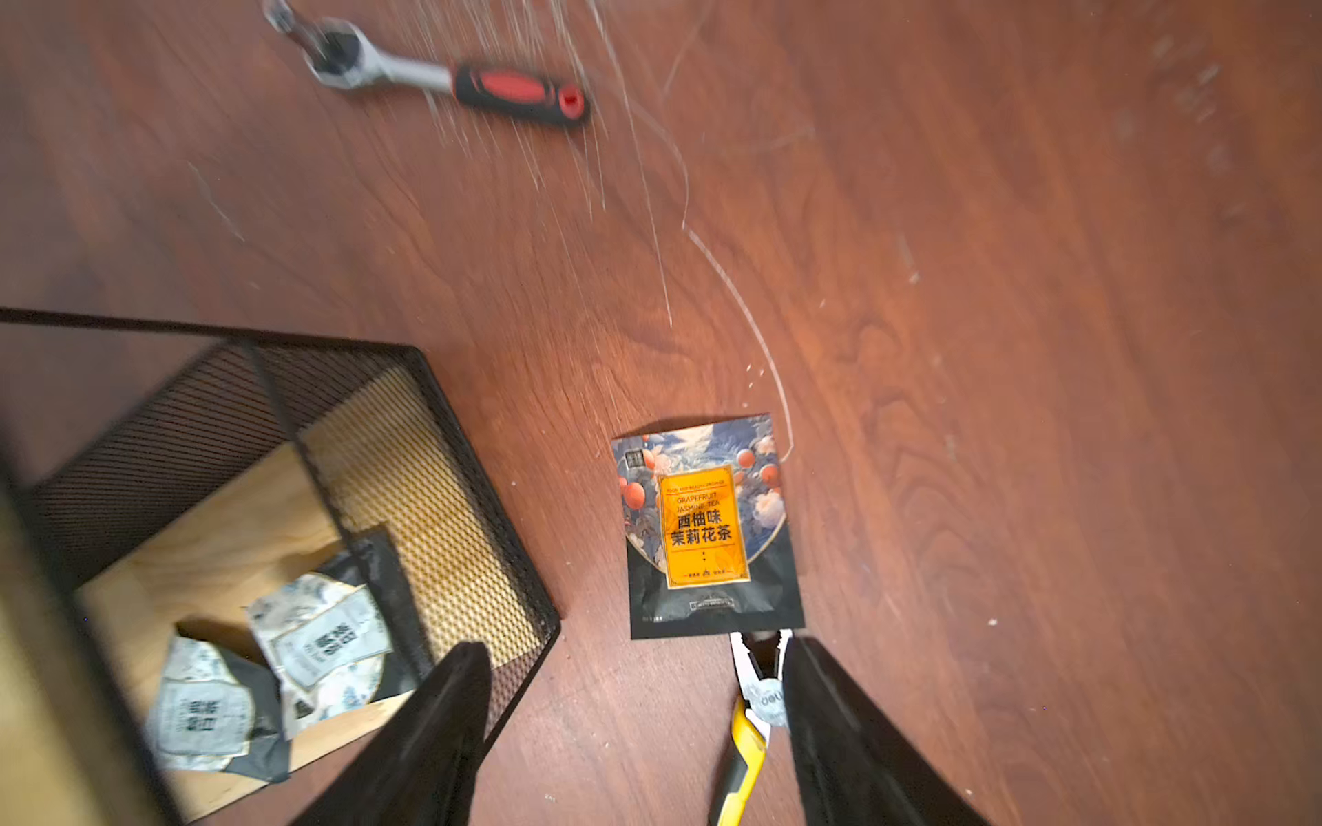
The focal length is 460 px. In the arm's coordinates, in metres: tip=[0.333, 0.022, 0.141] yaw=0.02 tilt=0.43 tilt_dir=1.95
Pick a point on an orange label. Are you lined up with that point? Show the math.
Orange label: at (704, 526)
Where the gripper would land: (689, 510)
Error right in the picture ≈ 0.007 m
Error up in the picture ≈ -0.007 m
Picture right, in the arm's axes = (cos(yaw), sin(yaw)) = (cos(0.02), sin(0.02)) = (1.000, 0.020)
Picture up, in the arm's axes = (-sin(yaw), cos(yaw)) = (-0.020, 1.000)
Move = error right × picture right + error up × picture up = 0.007 × (1.000, 0.020) + (-0.007) × (-0.020, 1.000) = (0.007, -0.007) m
Goal = tip + move = (0.333, 0.022) + (0.007, -0.007) = (0.340, 0.015) m
Distance to move = √(0.007² + (-0.007)²) = 0.010 m
Lined up (within 0.02 m)? 0.010 < 0.02, so yes
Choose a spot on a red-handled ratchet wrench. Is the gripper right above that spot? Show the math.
Red-handled ratchet wrench: at (444, 73)
Where the gripper would land: (689, 510)
Error right in the picture ≈ -0.120 m
Error up in the picture ≈ 0.192 m
Picture right, in the arm's axes = (cos(yaw), sin(yaw)) = (cos(0.02), sin(0.02)) = (1.000, 0.020)
Picture up, in the arm's axes = (-sin(yaw), cos(yaw)) = (-0.020, 1.000)
Move = error right × picture right + error up × picture up = -0.120 × (1.000, 0.020) + 0.192 × (-0.020, 1.000) = (-0.124, 0.190) m
Goal = tip + move = (0.333, 0.022) + (-0.124, 0.190) = (0.209, 0.212) m
Distance to move = √((-0.124)² + 0.190²) = 0.227 m
Lined up (within 0.02 m)? 0.227 ≥ 0.02, so no
